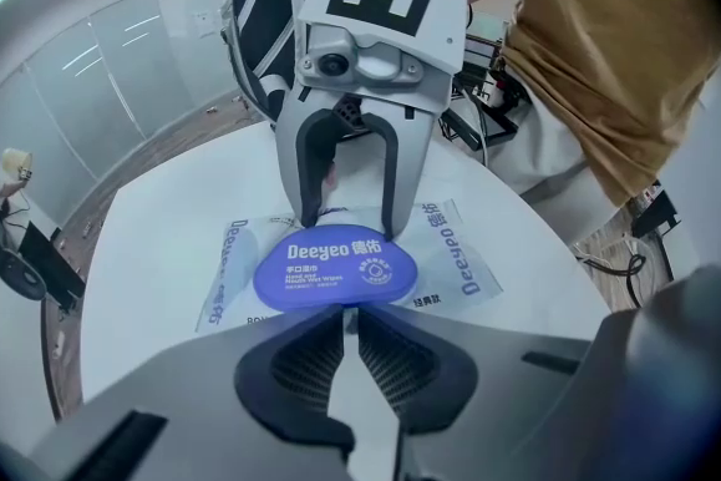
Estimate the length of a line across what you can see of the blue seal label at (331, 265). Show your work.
True size ~ 13.2 cm
Edge pixels: (255, 272), (412, 258)
Apparent size = sqrt((412 - 255)**2 + (272 - 258)**2) = 158 px
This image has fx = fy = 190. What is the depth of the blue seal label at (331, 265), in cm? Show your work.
Depth = focal length * true size / apparent size = 190 * 13.2 / 158 = 15.9 cm
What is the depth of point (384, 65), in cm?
9.1
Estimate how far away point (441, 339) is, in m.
0.059
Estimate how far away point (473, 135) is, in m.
0.229
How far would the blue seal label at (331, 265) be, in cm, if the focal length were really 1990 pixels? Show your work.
Depth = focal length * true size / apparent size = 1990 * 13.2 / 158 = 166.3 cm
